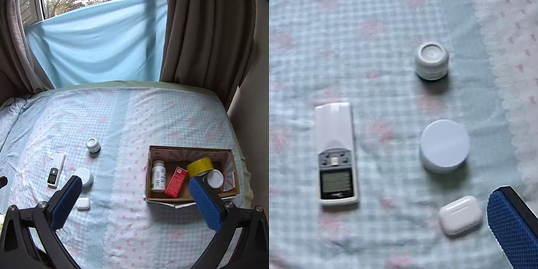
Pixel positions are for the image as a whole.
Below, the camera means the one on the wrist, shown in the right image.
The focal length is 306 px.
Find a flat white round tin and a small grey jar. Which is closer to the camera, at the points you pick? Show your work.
Flat white round tin: at (444, 145), depth ≈ 39.8 cm
Small grey jar: at (431, 61), depth ≈ 45.3 cm
Depths: 39.8 < 45.3
Answer: flat white round tin
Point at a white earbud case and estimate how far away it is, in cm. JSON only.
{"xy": [461, 217], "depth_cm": 37.5}
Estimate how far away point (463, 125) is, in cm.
44.7
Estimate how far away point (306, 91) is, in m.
0.503
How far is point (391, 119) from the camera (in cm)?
46.6
